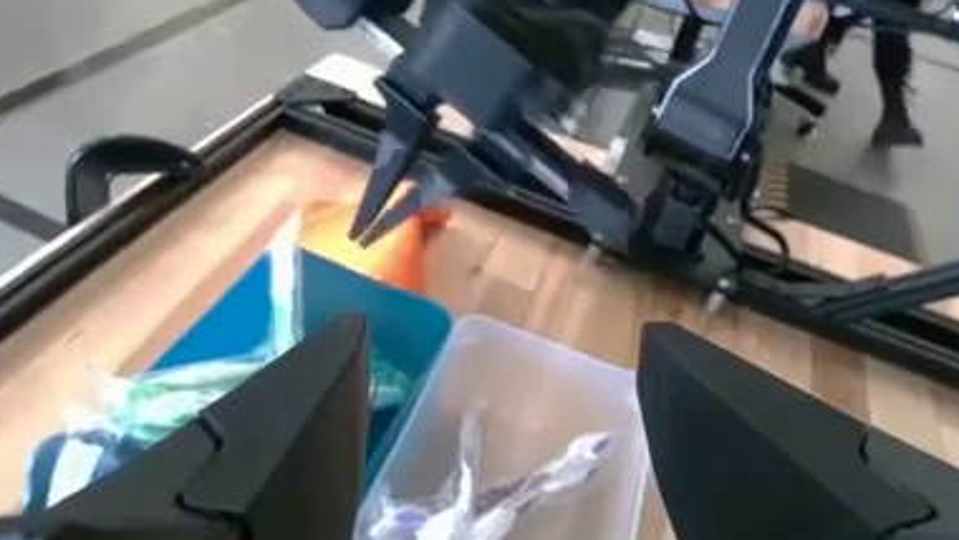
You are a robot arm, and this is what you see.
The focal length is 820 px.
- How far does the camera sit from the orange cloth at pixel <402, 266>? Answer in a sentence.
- That's 21.8 in.
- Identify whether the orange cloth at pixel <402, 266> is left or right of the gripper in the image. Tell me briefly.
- left
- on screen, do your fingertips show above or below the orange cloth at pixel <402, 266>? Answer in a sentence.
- In the image, the fingertips are below the orange cloth at pixel <402, 266>.
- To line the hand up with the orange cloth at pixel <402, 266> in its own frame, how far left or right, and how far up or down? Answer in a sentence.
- Move 1.2 in left and 6.3 in down.
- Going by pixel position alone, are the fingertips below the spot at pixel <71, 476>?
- No.
